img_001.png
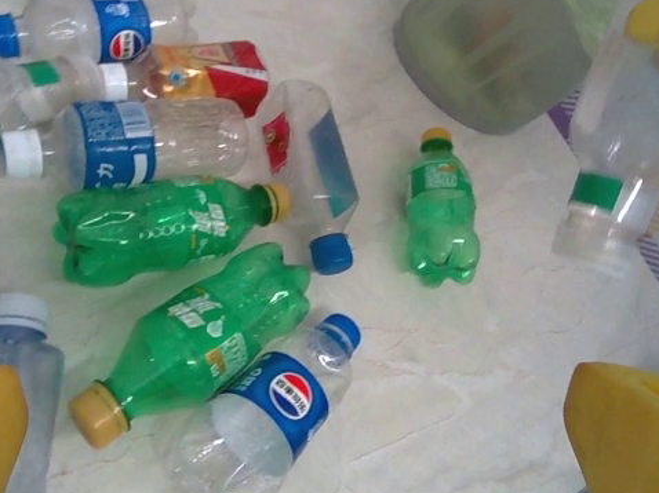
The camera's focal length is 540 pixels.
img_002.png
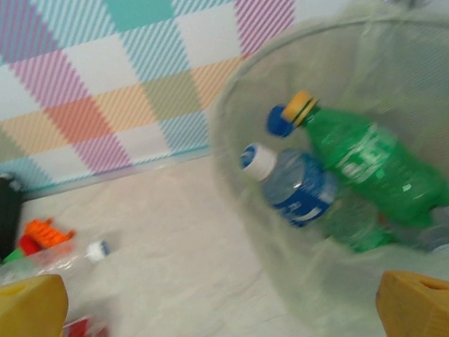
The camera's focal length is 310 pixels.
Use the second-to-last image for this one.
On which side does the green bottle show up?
Left

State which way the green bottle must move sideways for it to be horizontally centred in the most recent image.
Left

